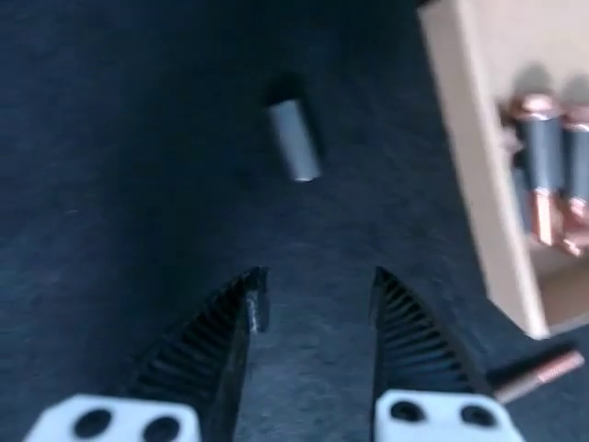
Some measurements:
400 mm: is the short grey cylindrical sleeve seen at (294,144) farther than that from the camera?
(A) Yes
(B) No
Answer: (B)
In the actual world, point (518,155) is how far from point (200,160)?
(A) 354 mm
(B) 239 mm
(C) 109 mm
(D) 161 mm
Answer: (D)
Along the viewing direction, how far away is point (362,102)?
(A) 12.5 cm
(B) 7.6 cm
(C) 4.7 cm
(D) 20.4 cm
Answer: (D)
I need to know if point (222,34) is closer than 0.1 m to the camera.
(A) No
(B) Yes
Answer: (A)
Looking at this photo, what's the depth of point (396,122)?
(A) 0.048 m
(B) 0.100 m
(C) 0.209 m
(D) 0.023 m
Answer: (C)
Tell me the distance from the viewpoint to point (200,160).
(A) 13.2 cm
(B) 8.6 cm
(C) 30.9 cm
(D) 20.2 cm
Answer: (D)
